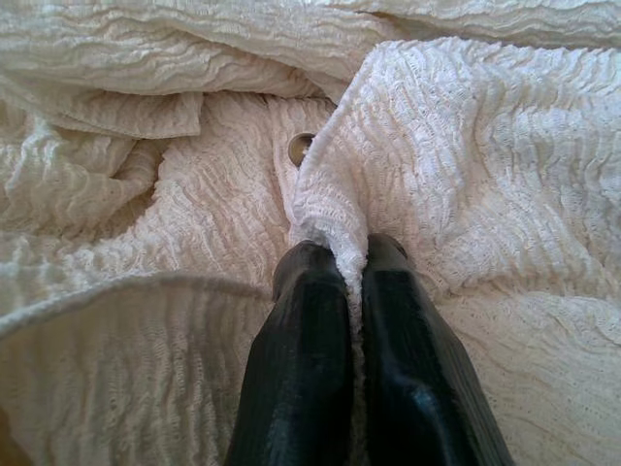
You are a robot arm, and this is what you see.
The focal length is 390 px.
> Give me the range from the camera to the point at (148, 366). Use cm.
Roughly 7.1 cm from the viewpoint.
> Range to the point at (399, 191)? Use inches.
Somewhere near 3.7 in.
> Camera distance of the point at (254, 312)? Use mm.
Maybe 90 mm.
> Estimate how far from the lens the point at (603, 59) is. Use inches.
I'd estimate 3.7 in.
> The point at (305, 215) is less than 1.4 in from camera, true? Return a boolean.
False
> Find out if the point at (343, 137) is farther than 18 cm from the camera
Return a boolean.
False
